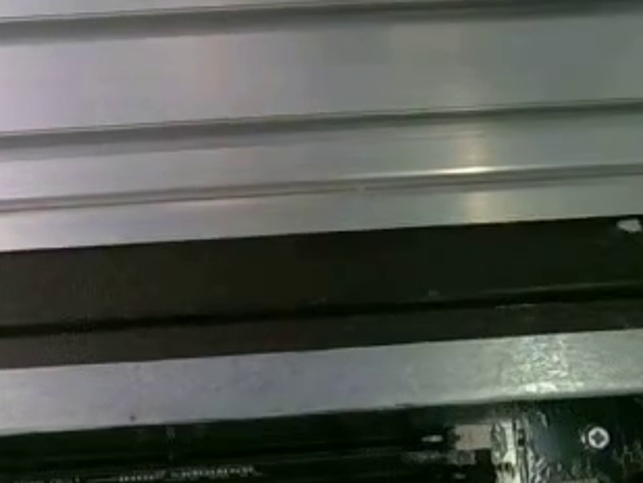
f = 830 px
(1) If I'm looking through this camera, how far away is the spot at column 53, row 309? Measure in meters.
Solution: 0.08 m.
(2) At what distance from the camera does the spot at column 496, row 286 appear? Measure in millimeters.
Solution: 86 mm.
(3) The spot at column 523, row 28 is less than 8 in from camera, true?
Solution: No.
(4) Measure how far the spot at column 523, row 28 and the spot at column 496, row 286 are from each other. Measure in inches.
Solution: 9 in.
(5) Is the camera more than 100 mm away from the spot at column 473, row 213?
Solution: Yes.
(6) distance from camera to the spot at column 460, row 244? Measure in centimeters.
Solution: 9 cm.
